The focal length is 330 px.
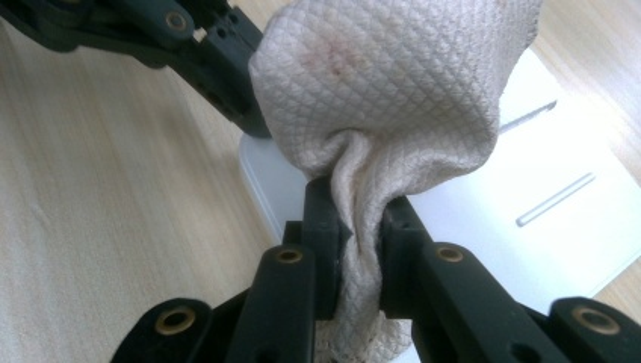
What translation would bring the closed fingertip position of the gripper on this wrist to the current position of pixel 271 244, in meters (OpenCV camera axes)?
(-0.028, 0.018, 0.015)

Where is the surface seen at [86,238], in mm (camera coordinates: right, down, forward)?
(-83, 20, 116)

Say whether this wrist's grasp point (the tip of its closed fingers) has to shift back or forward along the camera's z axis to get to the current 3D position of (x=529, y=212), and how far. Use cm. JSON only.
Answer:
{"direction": "forward", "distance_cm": 2.8}

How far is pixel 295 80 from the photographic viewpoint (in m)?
0.069

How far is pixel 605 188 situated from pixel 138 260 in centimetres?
20.5

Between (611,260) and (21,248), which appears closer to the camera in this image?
(21,248)

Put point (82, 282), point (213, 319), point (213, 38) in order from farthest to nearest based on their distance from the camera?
point (82, 282) → point (213, 38) → point (213, 319)

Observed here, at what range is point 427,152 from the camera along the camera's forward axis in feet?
0.256

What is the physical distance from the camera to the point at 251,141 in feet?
0.407

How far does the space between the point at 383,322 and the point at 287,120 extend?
0.056 meters

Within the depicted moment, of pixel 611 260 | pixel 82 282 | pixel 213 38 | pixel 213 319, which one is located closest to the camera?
pixel 213 319

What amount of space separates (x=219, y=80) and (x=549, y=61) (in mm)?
216

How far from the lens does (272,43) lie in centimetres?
6.7

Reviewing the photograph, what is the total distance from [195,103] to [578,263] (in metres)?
0.177

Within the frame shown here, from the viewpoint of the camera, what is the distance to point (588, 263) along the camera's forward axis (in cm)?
13.8

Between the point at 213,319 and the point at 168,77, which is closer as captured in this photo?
the point at 213,319

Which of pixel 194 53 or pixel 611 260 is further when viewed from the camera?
pixel 611 260

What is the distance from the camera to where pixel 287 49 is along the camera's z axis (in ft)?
0.219

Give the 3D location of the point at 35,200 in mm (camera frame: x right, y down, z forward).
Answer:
(-102, 7, 117)

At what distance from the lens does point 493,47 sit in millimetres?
69

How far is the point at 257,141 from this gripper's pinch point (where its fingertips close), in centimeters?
4.1

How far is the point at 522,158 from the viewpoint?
0.150m

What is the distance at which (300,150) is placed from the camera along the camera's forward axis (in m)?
0.083

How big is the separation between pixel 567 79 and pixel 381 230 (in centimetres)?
20.5

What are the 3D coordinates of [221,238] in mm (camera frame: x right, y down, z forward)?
(-37, 22, 125)

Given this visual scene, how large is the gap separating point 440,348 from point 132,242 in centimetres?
10.7

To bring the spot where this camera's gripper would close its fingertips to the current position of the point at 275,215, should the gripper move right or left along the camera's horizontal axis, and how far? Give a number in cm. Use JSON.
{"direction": "left", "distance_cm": 2.4}
